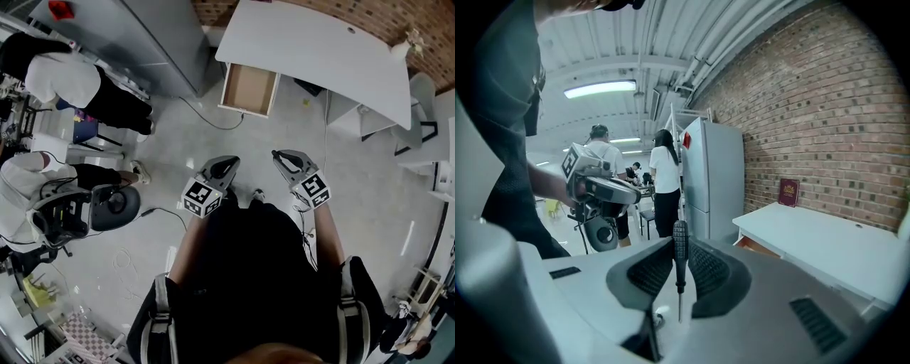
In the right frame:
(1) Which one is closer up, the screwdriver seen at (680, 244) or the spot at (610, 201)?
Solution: the screwdriver seen at (680, 244)
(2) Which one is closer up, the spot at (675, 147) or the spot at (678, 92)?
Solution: the spot at (675, 147)
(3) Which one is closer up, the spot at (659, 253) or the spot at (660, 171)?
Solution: the spot at (659, 253)
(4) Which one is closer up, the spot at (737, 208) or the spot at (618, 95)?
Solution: the spot at (737, 208)
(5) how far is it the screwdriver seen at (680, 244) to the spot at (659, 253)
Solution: 2.7 cm
